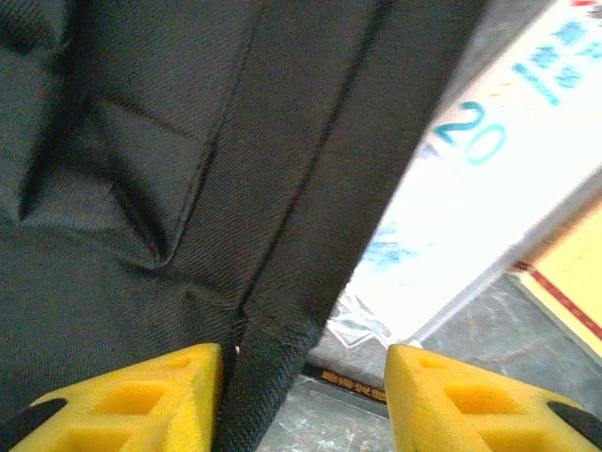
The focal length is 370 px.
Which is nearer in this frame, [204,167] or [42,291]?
[204,167]

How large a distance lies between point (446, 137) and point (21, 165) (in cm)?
19.2

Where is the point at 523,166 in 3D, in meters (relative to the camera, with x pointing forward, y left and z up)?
(0.184, -0.110, 0.029)

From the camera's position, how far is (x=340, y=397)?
20.0cm

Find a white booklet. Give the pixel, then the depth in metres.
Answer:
[489,188], 0.188 metres

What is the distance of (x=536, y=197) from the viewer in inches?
7.29

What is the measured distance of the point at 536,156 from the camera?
0.599 feet

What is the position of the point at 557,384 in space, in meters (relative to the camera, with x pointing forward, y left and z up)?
(0.193, -0.134, -0.086)

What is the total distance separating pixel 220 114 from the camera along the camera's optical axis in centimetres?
14.9

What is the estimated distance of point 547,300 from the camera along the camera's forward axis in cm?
17.3

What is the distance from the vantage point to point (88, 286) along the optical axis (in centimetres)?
17.1

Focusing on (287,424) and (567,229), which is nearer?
(567,229)

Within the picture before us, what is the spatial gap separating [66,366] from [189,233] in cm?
9.3

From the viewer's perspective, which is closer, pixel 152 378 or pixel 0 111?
pixel 152 378

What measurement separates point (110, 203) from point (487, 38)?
0.200 metres

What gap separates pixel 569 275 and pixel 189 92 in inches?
7.49

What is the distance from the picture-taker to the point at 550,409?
0.061m

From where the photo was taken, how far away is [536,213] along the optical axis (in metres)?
0.186

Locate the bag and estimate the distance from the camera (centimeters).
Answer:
[142, 188], 15.9 centimeters
